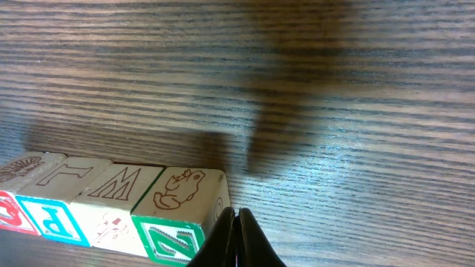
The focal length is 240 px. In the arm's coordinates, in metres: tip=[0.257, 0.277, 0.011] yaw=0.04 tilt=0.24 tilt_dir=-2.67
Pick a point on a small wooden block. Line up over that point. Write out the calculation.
Small wooden block: at (177, 211)
Spot straight below the gripper: (244, 186)
Gap right in the picture: about -0.022 m
Gap up in the picture: about 0.007 m, ignoring height (the point only appears below the landing spot because of the viewpoint)
Picture right, in the arm's axes = (cos(yaw), sin(yaw)) = (cos(0.04), sin(0.04)) = (0.999, 0.040)
Picture up, in the arm's axes = (-sin(yaw), cos(yaw)) = (-0.040, 0.999)
Move = gap right * picture right + gap up * picture up = -0.022 * (0.999, 0.040) + 0.007 * (-0.040, 0.999) = (-0.022, 0.006) m
Target = tip + move = (0.257, 0.277) + (-0.022, 0.006) = (0.235, 0.283) m
Distance to move = sqrt((-0.022)^2 + 0.006^2) = 0.023 m
Lined up before moving (within 0.02 m)? 0.023 >= 0.02, so no
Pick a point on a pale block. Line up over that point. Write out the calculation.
Pale block: at (45, 199)
Spot straight below the gripper: (244, 186)
Gap right in the picture: about -0.081 m
Gap up in the picture: about 0.002 m
Picture right, in the arm's axes = (cos(yaw), sin(yaw)) = (cos(0.04), sin(0.04)) = (0.999, 0.040)
Picture up, in the arm's axes = (-sin(yaw), cos(yaw)) = (-0.040, 0.999)
Move = gap right * picture right + gap up * picture up = -0.081 * (0.999, 0.040) + 0.002 * (-0.040, 0.999) = (-0.081, -0.001) m
Target = tip + move = (0.257, 0.277) + (-0.081, -0.001) = (0.176, 0.276) m
Distance to move = sqrt((-0.081)^2 + (-0.001)^2) = 0.081 m
Lined up before moving (within 0.02 m)? 0.081 >= 0.02, so no
